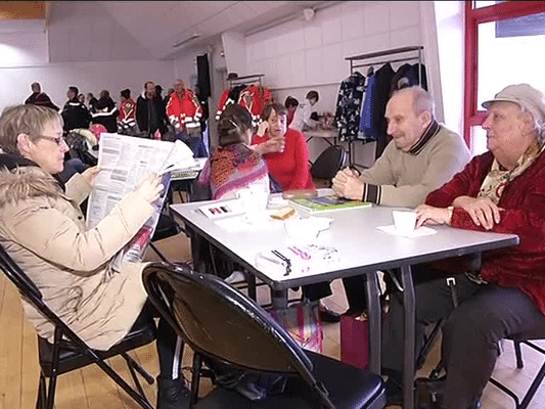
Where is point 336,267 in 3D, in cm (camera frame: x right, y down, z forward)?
(16, 15, 136)

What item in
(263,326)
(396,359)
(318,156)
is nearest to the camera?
(263,326)

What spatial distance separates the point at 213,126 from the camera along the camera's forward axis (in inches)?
51.0

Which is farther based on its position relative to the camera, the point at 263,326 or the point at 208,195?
the point at 208,195

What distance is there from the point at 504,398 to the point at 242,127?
4.46 feet

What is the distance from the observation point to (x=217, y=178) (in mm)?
2514

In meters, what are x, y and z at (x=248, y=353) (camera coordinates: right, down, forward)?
(-0.05, 0.32, 1.19)

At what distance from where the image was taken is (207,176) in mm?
2568

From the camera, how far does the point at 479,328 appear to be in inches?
65.1

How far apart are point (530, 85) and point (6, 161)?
4.94 ft

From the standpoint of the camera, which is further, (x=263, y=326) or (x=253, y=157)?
(x=253, y=157)

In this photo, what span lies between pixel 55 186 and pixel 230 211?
2.12 ft

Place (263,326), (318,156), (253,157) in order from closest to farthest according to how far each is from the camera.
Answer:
(263,326) → (253,157) → (318,156)

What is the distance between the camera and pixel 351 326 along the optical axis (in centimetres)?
214

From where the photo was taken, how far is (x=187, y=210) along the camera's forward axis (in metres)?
2.16

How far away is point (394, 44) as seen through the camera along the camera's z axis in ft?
1.75

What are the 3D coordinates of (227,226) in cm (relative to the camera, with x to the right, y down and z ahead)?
(-15, 7, 182)

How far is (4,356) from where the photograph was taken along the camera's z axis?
2.61m

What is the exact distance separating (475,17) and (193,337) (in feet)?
3.36

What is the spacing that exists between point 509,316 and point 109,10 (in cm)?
156

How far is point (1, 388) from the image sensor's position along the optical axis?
2308 millimetres

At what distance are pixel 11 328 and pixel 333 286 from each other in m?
1.72

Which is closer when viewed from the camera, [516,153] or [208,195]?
[516,153]
